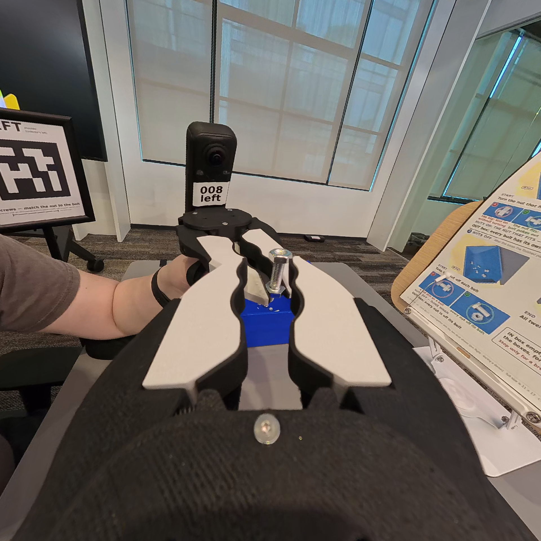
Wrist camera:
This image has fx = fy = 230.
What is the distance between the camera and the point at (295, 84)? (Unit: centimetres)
247.9 centimetres
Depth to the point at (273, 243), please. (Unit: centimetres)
20.9 centimetres
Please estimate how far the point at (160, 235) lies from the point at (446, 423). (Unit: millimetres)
2931 millimetres
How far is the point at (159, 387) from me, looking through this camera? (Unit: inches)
2.5 inches
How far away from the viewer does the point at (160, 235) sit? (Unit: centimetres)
263.5 centimetres
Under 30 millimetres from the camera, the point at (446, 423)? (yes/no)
No
